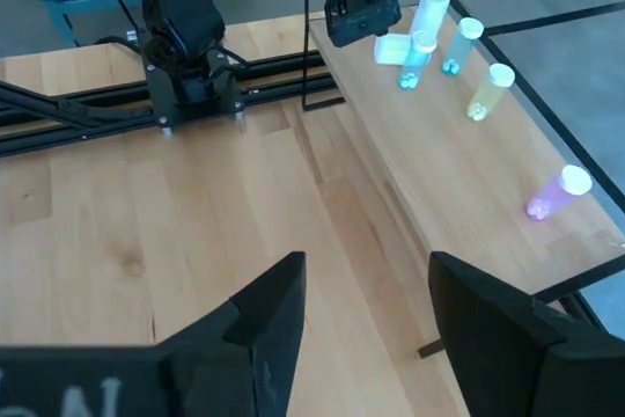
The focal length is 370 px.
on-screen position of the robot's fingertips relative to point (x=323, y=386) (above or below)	Above.
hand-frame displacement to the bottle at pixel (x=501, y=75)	Right by 16.0 centimeters; up by 4.8 centimeters; forward by 29.1 centimeters.
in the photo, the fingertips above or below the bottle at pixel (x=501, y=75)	Below.
